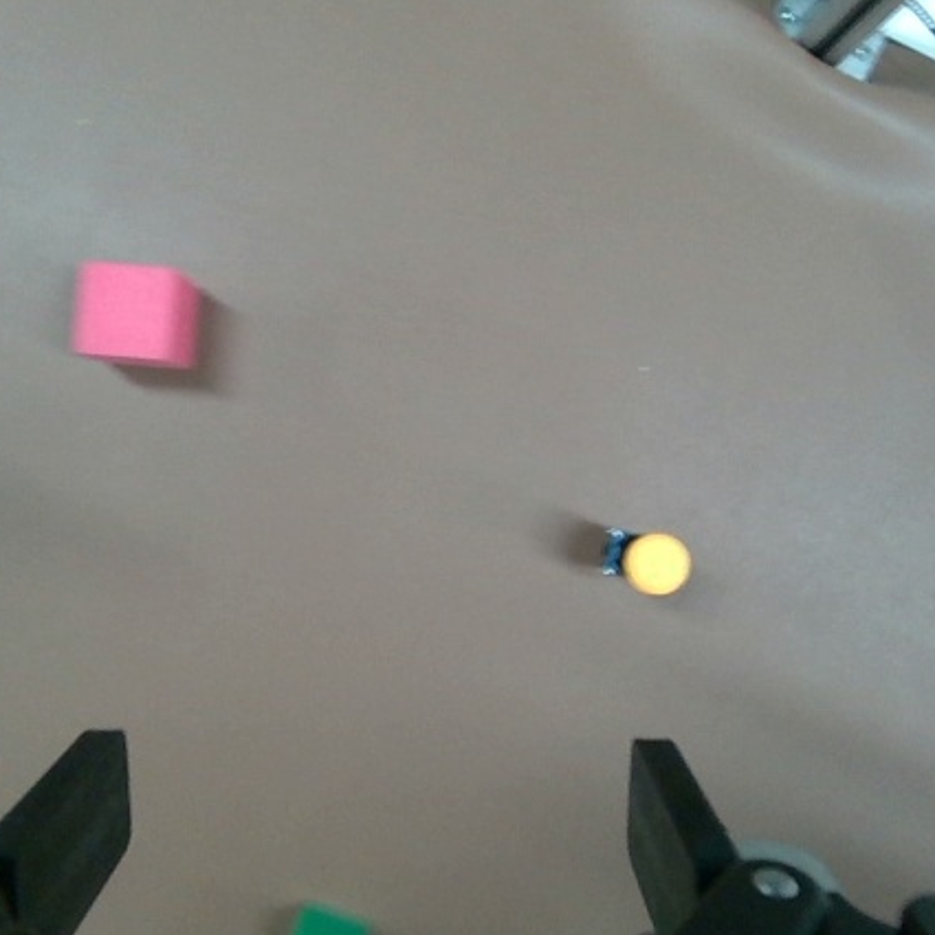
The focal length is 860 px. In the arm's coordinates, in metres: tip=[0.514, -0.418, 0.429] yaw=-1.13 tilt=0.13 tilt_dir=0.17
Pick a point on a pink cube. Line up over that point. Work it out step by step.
Pink cube: pixel (135, 311)
Where the gripper would land: (400, 573)
Gap right in the picture: about -0.164 m
Gap up in the picture: about 0.175 m
Picture right, in the arm's axes = (cos(yaw), sin(yaw)) = (cos(-1.13), sin(-1.13)) = (0.427, -0.904)
Picture up, in the arm's axes = (-sin(yaw), cos(yaw)) = (0.904, 0.427)
Move = gap right * picture right + gap up * picture up = -0.164 * (0.427, -0.904) + 0.175 * (0.904, 0.427) = (0.088, 0.223) m
New position = tip + move = (0.514, -0.418) + (0.088, 0.223) = (0.602, -0.195) m
Length of the move = sqrt(0.088^2 + 0.223^2) = 0.240 m
Lined up already (within 0.02 m)? 0.240 >= 0.02, so no
